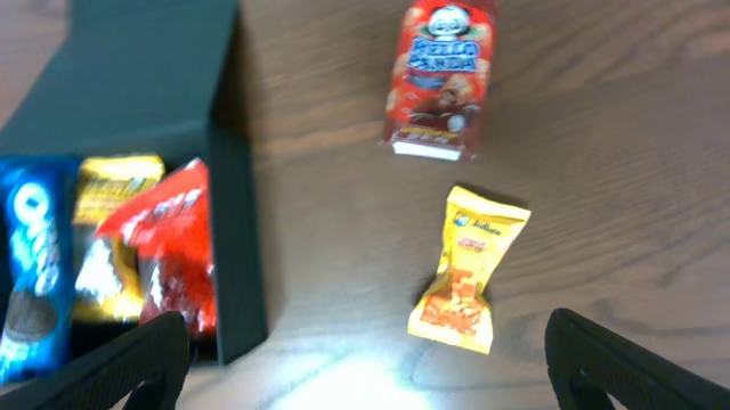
Prompt: If someone meant to list the blue packet at (37,178) and the yellow-orange packet at (485,222) from right to left but mistakenly went left to right, which would they name first, the yellow-orange packet at (485,222) or the blue packet at (37,178)? Answer in JSON.
Response: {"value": "the blue packet"}

Prompt: If someone blew on the yellow-orange packet at (485,222) from the side facing the middle of the photo, which way would it drift in the image, left or right? Answer in JSON.
Response: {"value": "right"}

